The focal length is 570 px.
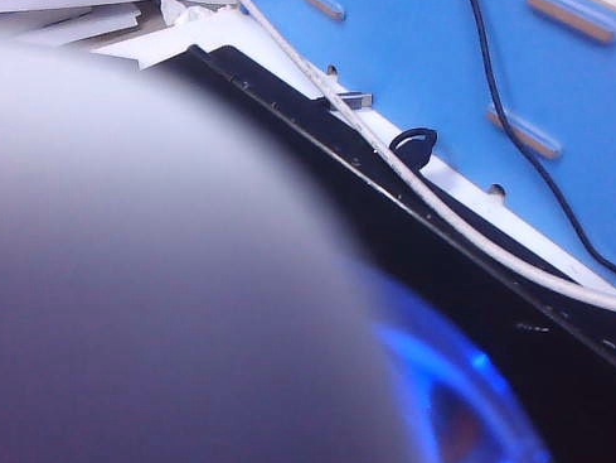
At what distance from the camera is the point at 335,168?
0.28m

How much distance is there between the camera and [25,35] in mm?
448

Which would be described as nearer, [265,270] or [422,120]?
[265,270]

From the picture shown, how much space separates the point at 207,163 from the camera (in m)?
0.28

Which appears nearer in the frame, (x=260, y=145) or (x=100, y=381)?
(x=100, y=381)

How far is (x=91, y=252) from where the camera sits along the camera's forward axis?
0.24 m

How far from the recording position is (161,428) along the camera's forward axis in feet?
0.64

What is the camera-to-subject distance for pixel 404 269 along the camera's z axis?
245 mm

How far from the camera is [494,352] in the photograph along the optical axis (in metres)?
0.22

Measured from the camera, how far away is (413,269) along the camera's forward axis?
0.803 feet

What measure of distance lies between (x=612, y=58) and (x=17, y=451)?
260 millimetres

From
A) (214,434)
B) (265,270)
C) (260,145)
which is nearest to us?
(214,434)

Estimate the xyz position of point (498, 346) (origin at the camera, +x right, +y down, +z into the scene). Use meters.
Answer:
(0.074, 0.044, 0.223)

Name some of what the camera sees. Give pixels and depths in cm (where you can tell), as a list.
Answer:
- bottle (161, 318): 22.3 cm
- white cable (437, 210)
- blue box (538, 66): 25.4 cm
- laptop (513, 331): 22.8 cm

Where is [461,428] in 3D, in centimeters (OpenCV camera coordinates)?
(5.3, 6.8, 20.2)

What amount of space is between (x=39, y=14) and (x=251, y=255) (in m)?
0.34

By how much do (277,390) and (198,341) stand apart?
0.04 m

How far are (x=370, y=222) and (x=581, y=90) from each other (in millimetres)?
107
